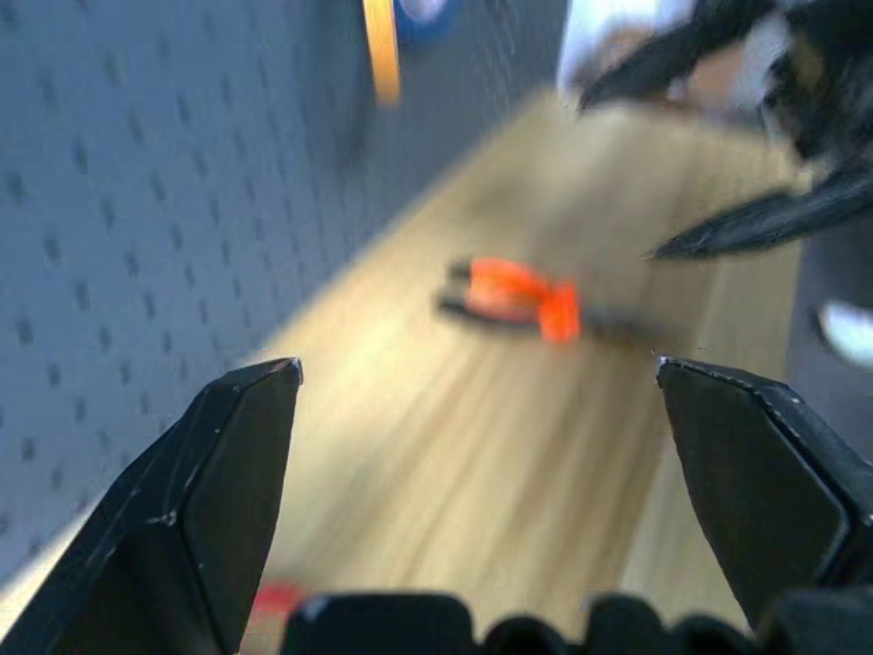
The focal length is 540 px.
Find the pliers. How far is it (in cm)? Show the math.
Location: (493, 292)
Edges: (448, 280), (664, 336)
Size in pixels = √((664 - 448)² + (336 - 280)²) = 223 px
Actual size ≈ 14.5 cm
Depth = focal length · actual size / size in pixels = 540 · 14.5 / 223 = 35.1 cm
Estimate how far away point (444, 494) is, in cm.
26.6
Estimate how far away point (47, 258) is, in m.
0.20
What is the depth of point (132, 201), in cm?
21.6
